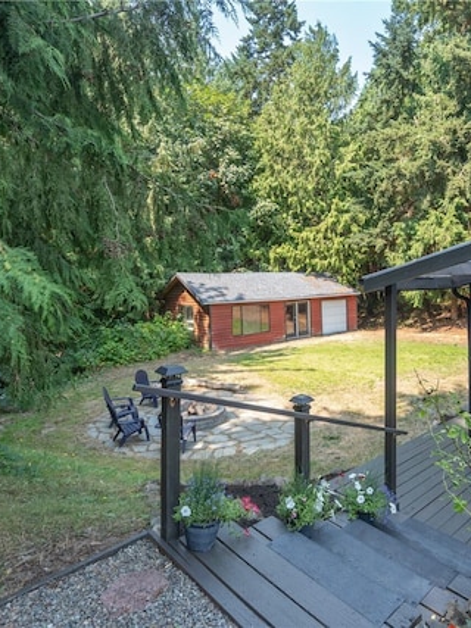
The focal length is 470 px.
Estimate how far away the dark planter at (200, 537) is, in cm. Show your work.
Opposite edges: (184, 534), (218, 534)
Real size ≈ 21.3 cm
Size in pixels = 218 - 184 = 34 px
Distance from the camera = focal length × real size / size in pixels = 470 × 21.3 / 34 = 294.4 cm
